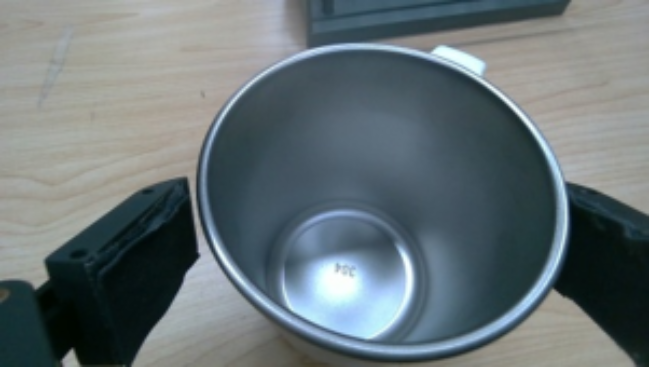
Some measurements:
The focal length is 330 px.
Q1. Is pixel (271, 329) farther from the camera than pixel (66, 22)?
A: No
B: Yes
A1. A: No

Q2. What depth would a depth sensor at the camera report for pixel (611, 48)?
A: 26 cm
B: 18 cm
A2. A: 26 cm

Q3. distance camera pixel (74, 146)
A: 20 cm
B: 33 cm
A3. A: 20 cm

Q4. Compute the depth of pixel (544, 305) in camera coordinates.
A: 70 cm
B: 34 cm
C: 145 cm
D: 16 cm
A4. D: 16 cm

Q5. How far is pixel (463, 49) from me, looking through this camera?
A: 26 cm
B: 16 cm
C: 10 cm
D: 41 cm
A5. A: 26 cm

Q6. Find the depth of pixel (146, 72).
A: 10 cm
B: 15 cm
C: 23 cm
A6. C: 23 cm

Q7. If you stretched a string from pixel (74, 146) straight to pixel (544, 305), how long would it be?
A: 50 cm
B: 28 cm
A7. B: 28 cm

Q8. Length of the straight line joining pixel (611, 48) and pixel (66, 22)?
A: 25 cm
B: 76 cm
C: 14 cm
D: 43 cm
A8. D: 43 cm

